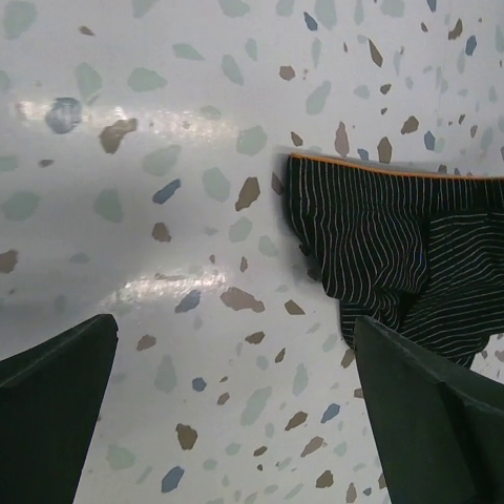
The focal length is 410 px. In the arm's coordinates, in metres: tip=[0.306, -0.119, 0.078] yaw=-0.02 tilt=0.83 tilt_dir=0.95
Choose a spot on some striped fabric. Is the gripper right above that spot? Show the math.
Striped fabric: at (456, 261)
Where the gripper would land: (166, 282)
Gap right in the picture ≈ 0.189 m
Gap up in the picture ≈ -0.002 m
Picture right, in the arm's axes = (cos(yaw), sin(yaw)) = (cos(-0.02), sin(-0.02)) = (1.000, -0.020)
Picture up, in the arm's axes = (-sin(yaw), cos(yaw)) = (0.020, 1.000)
Move = gap right × picture right + gap up × picture up = 0.189 × (1.000, -0.020) + (-0.002) × (0.020, 1.000) = (0.189, -0.006) m
Goal = tip + move = (0.306, -0.119) + (0.189, -0.006) = (0.495, -0.125) m
Distance to move = √(0.189² + (-0.006)²) = 0.189 m
Lined up (within 0.02 m)? 0.189 ≥ 0.02, so no
